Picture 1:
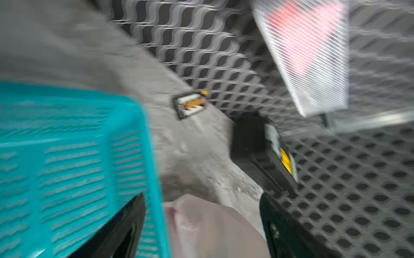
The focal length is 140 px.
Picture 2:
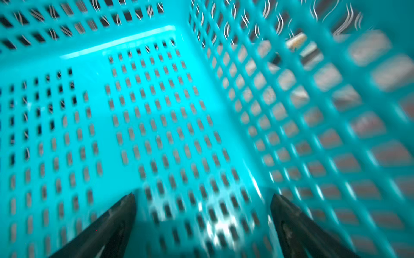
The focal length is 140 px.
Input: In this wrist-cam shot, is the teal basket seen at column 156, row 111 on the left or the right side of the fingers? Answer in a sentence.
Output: It's left for the teal basket seen at column 156, row 111.
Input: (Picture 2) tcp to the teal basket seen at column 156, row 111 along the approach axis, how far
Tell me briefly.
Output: Around 62 millimeters to go.
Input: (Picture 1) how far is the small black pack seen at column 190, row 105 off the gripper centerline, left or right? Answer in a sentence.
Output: It's 46 millimeters to the left.
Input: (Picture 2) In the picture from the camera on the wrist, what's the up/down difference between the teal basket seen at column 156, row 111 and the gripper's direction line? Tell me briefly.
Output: Approximately 35 millimeters up.
